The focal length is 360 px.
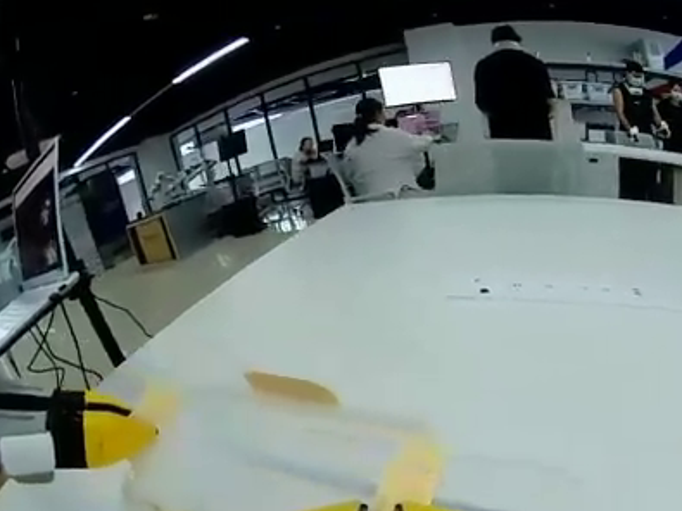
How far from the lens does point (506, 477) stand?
0.19 metres

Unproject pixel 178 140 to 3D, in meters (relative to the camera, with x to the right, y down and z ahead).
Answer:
(-2.777, -2.065, 5.618)

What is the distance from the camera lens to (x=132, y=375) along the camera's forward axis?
444 millimetres

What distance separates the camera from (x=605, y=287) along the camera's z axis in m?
0.37

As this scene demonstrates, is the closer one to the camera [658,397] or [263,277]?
[658,397]

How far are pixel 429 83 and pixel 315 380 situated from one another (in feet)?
9.41

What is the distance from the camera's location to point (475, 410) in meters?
0.26

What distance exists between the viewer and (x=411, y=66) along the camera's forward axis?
2612mm

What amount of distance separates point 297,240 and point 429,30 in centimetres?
453.6

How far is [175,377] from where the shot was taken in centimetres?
41.0

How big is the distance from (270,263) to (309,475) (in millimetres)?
554

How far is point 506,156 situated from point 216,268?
2902 mm

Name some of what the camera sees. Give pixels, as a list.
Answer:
- laptop [38, 213]

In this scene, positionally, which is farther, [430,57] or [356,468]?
[430,57]

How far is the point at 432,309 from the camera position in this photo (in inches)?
16.36

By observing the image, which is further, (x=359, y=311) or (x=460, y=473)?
(x=359, y=311)

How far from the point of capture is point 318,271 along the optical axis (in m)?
0.62

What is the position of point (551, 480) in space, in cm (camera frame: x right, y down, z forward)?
(13.7, 14.2, 17.3)
